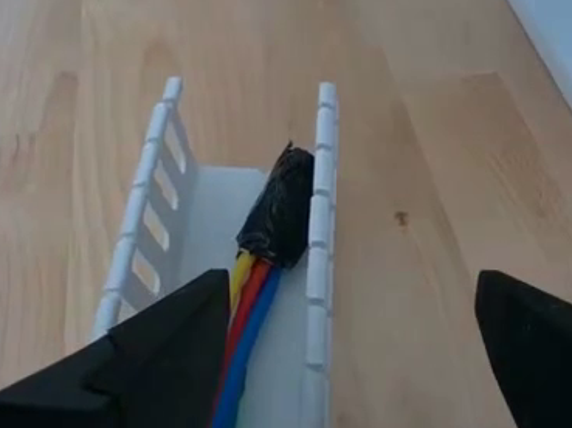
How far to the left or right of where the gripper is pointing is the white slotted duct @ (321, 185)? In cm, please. Left 0.9 cm.
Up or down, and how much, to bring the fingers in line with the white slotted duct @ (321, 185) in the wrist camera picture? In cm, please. Up 1.7 cm.
